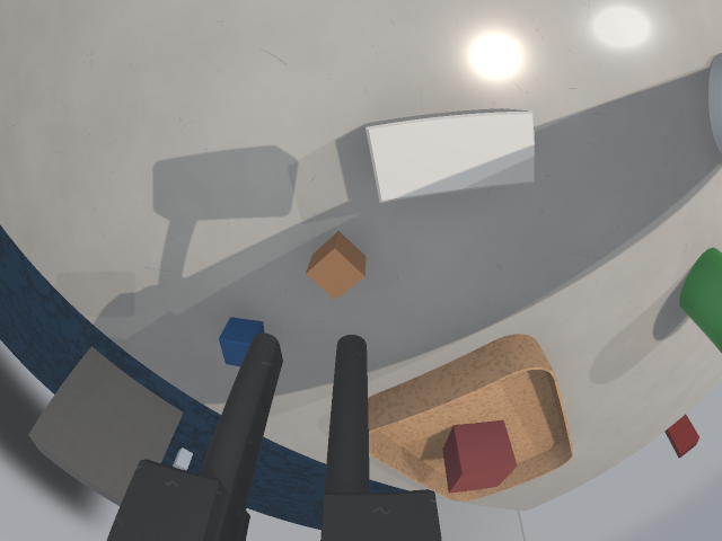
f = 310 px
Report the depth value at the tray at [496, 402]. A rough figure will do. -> 23 centimeters.
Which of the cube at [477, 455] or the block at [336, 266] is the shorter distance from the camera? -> The block.
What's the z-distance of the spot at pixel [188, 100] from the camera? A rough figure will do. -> 13 centimeters.
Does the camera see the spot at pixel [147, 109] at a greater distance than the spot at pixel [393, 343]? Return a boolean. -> False
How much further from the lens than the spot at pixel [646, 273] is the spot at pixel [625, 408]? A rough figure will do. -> 10 centimeters.
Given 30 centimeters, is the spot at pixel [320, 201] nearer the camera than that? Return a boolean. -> True
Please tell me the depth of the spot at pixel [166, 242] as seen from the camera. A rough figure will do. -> 17 centimeters.
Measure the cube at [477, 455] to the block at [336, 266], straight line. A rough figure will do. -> 21 centimeters.
